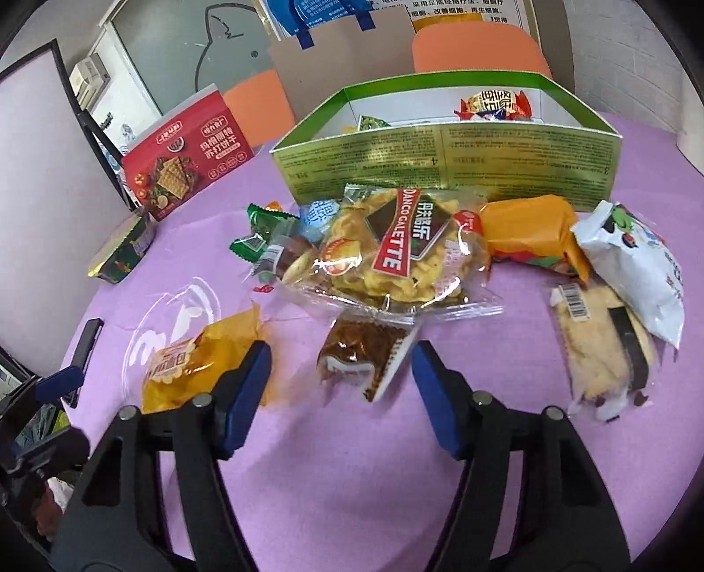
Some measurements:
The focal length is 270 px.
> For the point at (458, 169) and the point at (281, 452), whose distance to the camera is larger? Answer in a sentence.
Of the point at (458, 169) and the point at (281, 452), the more distant from the viewpoint is the point at (458, 169).
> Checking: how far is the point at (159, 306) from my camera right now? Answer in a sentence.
The photo places the point at (159, 306) at a depth of 9.5 inches.
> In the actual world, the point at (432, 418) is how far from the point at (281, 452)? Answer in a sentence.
Between the point at (432, 418) and the point at (281, 452), the distance is 3.3 inches.
